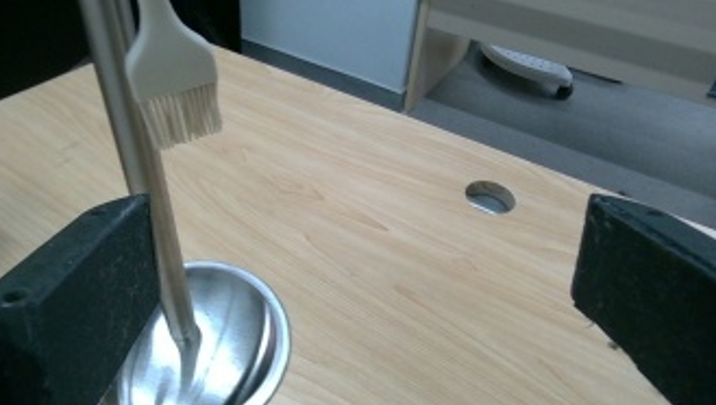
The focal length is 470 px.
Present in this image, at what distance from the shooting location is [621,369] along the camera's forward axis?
0.360 m

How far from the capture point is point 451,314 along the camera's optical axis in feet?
1.249

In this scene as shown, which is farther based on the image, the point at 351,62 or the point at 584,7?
the point at 351,62

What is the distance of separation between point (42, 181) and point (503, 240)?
1.471ft

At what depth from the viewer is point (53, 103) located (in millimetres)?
544

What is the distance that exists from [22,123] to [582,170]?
1510 millimetres

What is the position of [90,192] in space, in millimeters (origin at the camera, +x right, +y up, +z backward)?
(-260, 9, -441)

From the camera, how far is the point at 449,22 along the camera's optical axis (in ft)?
4.853

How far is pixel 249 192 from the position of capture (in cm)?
46.2

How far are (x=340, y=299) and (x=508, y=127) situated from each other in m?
1.478

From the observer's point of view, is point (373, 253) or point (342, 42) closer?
point (373, 253)

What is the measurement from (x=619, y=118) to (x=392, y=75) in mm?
881

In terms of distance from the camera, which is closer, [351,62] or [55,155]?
[55,155]

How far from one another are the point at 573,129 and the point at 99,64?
1.794m

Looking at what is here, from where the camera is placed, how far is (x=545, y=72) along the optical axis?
182.1 centimetres

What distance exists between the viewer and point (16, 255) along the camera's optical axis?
378 millimetres

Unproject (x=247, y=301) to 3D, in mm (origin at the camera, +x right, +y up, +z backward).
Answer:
(-86, -76, -364)

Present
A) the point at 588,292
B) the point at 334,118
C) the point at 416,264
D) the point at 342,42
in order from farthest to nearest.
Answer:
the point at 342,42, the point at 334,118, the point at 416,264, the point at 588,292

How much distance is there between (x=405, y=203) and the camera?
1.550 ft

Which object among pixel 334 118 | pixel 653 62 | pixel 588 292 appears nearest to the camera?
pixel 588 292

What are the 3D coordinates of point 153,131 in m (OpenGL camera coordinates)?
(-0.074, 0.026, -0.166)

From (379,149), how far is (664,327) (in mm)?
467

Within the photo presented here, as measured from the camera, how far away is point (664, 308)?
0.078 meters
